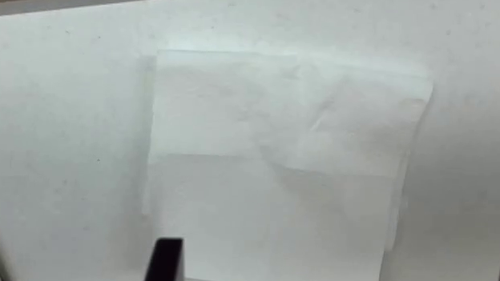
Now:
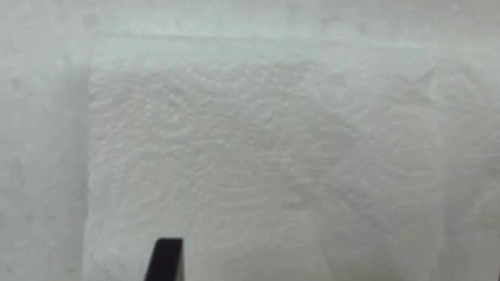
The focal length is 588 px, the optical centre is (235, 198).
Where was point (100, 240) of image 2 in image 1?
[150, 133]
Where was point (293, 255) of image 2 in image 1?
[239, 142]
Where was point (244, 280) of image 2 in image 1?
[217, 153]
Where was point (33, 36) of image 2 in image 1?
[125, 42]
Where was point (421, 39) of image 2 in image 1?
[295, 50]
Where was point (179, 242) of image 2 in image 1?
on the gripper
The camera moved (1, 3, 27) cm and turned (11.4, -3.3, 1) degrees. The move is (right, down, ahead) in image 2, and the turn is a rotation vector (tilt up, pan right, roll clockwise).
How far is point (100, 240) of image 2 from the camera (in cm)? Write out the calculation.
In image 1: (150, 133)
Lens distortion: small
Corrected for the turn = (150, 133) rotated by (-11.4, 3.3, -1) degrees = (184, 252)
Shift in x = 184 - 100 = 84 px
Pixels from centre = 184 - 235 = -51 px
Depth = (focal length * move right - pixels from centre * move ahead) / shift = (588 * 1 - (-51) * 27) / 84 = (588 - (-1377)) / 84 = 1965 / 84 = 23.4 cm
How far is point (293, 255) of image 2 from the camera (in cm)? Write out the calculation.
In image 1: (239, 142)
Lens distortion: small
Corrected for the turn = (239, 142) rotated by (-11.4, 3.3, -1) degrees = (273, 259)
Shift in x = 273 - 293 = -20 px
Pixels from centre = 273 - 235 = 38 px
Depth = (focal length * move right - pixels from centre * move ahead) / shift = (588 * 1 - 38 * 27) / (-20) = (588 - 1026) / (-20) = -438 / (-20) = 21.9 cm
